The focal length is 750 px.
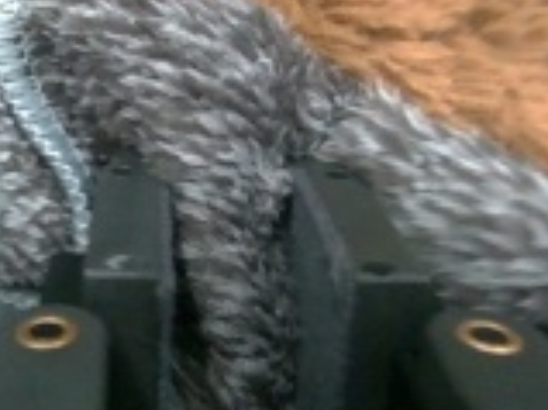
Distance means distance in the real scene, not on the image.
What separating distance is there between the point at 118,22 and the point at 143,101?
0.014 metres

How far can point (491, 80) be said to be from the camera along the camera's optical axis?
5.56 inches

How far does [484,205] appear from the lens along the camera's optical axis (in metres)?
0.102

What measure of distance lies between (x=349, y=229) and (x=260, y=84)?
37mm

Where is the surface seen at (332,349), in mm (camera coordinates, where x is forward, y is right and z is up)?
(83, 6, -15)

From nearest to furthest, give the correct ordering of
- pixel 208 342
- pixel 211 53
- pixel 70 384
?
pixel 70 384 → pixel 208 342 → pixel 211 53

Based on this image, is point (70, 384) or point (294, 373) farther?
point (294, 373)

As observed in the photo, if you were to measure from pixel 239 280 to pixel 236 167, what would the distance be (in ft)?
0.060

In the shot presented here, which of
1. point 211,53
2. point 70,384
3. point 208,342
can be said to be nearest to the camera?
point 70,384

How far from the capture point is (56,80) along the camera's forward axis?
0.362 ft

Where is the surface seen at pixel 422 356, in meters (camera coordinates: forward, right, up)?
(0.075, 0.013, -0.014)

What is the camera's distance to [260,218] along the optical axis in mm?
102

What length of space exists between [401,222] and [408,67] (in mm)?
46

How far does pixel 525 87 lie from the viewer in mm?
142

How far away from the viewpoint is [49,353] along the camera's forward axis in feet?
0.214

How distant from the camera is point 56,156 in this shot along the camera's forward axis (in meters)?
0.108

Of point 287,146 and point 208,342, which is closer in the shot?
point 208,342

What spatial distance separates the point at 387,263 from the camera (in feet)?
0.265

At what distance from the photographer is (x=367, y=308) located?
7.8 centimetres

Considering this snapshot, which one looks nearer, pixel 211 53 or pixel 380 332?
pixel 380 332

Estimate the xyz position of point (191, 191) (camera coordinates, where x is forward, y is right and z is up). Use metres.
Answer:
(0.100, -0.011, 0.002)

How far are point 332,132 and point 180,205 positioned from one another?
33mm

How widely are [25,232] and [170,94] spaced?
29 mm
